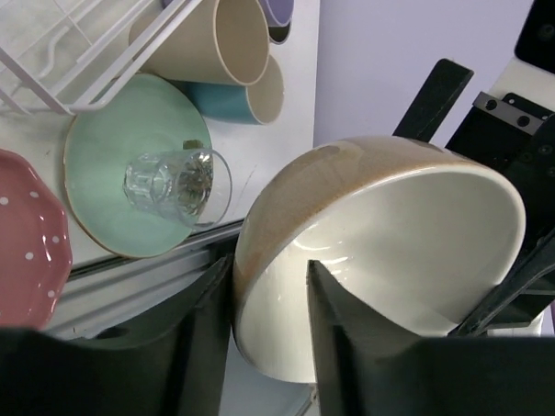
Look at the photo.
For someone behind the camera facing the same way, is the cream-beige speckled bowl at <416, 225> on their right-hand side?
yes
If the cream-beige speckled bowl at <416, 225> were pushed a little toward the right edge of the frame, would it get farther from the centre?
yes
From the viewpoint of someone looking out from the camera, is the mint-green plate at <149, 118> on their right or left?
left
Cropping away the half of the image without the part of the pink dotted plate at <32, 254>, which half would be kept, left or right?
left
